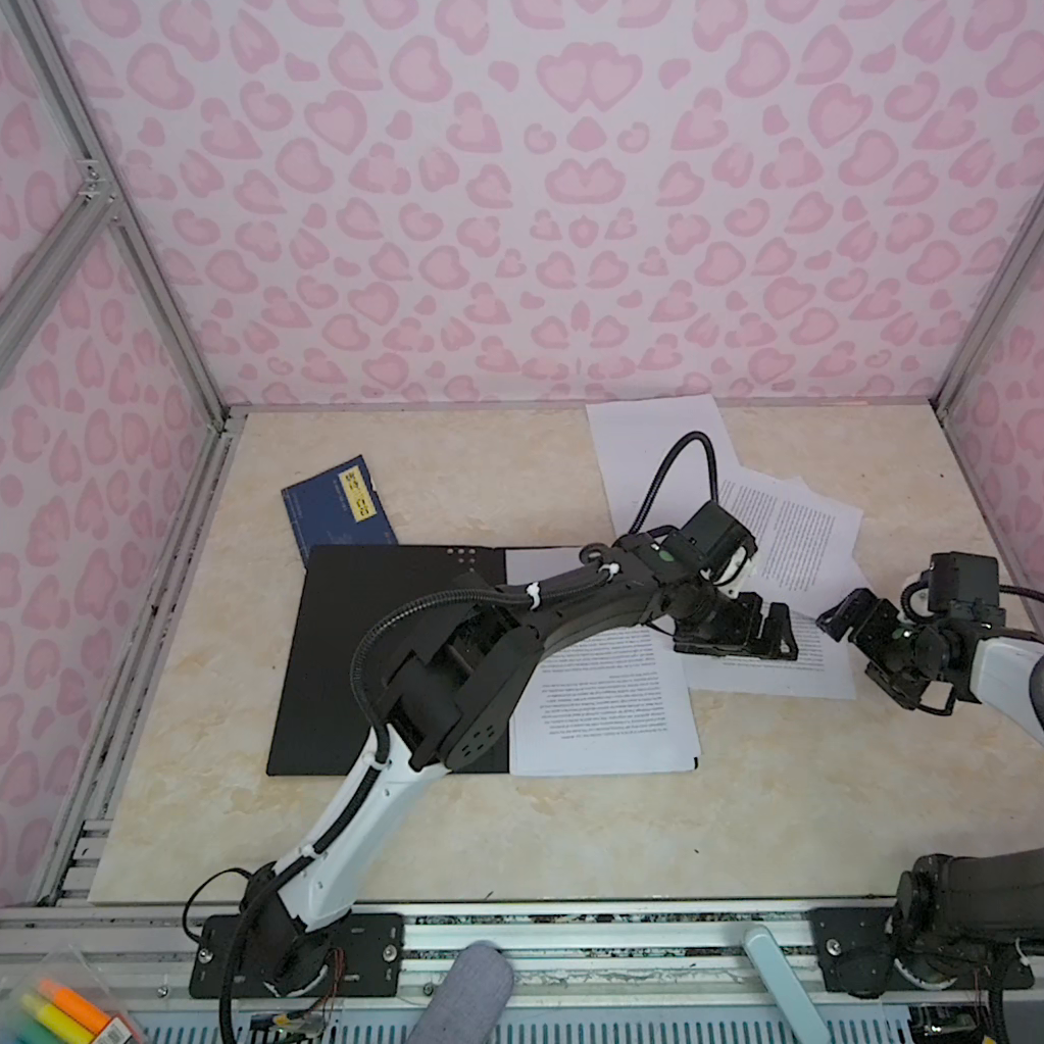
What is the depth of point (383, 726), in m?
0.608
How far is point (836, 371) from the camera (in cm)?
122.0
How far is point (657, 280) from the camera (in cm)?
109.3
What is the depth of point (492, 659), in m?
0.569
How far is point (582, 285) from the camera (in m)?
1.102
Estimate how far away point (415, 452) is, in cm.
118.3
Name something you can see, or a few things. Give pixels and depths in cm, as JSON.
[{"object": "red folder black inside", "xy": [344, 576], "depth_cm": 104.2}, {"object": "grey foam roller handle", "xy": [473, 998], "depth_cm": 69.8}]
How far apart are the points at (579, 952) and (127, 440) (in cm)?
83.9
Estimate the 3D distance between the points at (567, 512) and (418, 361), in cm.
34.4
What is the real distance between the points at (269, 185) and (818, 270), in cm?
75.2
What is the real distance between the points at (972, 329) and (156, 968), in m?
1.310
